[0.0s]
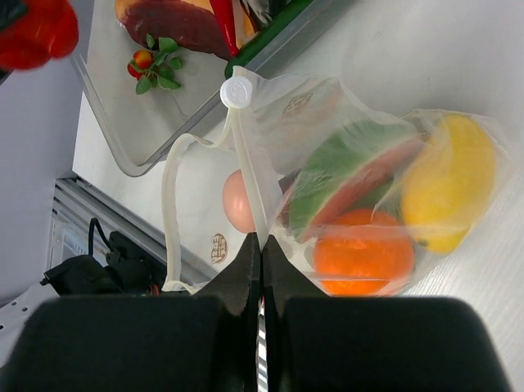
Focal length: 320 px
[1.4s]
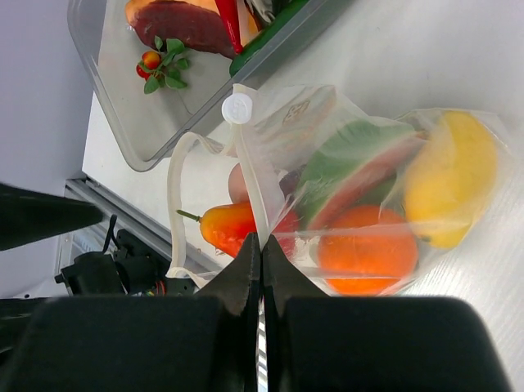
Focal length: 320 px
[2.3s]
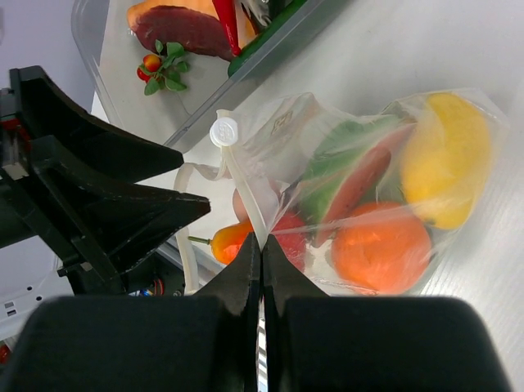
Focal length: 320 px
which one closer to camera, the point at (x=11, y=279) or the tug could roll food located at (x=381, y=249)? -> The tug could roll food located at (x=381, y=249)
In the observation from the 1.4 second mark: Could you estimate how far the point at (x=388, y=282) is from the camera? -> 0.264 meters
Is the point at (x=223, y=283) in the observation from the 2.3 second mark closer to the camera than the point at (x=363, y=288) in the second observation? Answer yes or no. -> Yes
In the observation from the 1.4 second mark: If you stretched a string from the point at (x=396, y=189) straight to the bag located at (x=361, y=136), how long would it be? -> 0.057 meters
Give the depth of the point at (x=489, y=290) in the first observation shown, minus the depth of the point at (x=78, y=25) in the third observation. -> -0.195 meters
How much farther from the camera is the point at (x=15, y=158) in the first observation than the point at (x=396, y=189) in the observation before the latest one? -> 0.322 meters
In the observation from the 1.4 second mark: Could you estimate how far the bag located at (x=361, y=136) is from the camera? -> 0.286 meters
